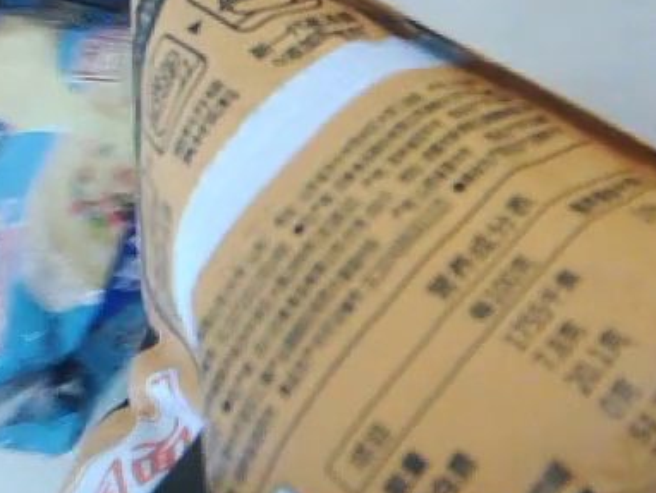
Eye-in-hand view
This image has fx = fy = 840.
| viewer distance to the spot at pixel (103, 24) (centimeters) | 25.3 |
| the spot at pixel (134, 299) distance to camera (centimeters) | 25.0 |
| the spot at pixel (601, 40) distance to camera (centimeters) | 19.1 |
| the spot at pixel (294, 282) z-depth (centimeters) | 8.1 |
